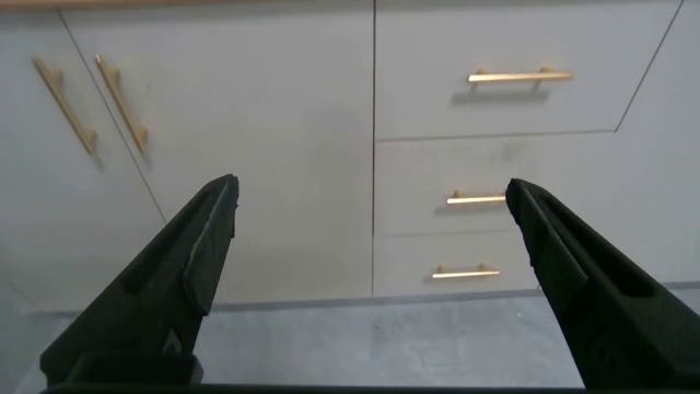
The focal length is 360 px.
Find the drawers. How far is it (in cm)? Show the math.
Pixel: (503, 109)
Endpoints: (376, 70), (648, 61)
Size in pixels = √((648 − 376)² + (70 − 61)²) = 272 px
Physical size ≈ 37.4 cm
Depth = focal length × physical size / size in pixels = 360 × 37.4 / 272 = 49.5 cm
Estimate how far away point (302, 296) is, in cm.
81.2
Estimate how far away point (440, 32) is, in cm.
45.1
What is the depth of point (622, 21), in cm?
45.5
